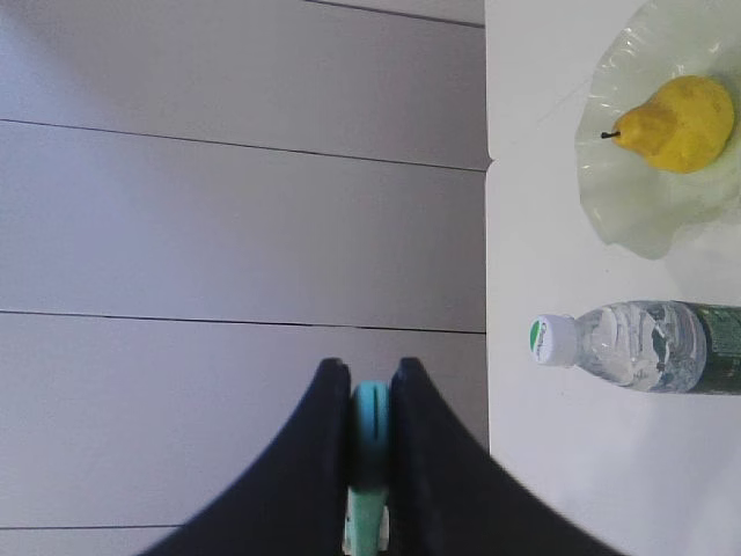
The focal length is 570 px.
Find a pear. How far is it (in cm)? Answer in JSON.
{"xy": [676, 122], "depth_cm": 44.0}
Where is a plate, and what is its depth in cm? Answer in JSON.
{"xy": [631, 203], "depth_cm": 52.4}
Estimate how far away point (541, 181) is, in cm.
75.5
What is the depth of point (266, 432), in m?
1.379
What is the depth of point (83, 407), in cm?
129.0
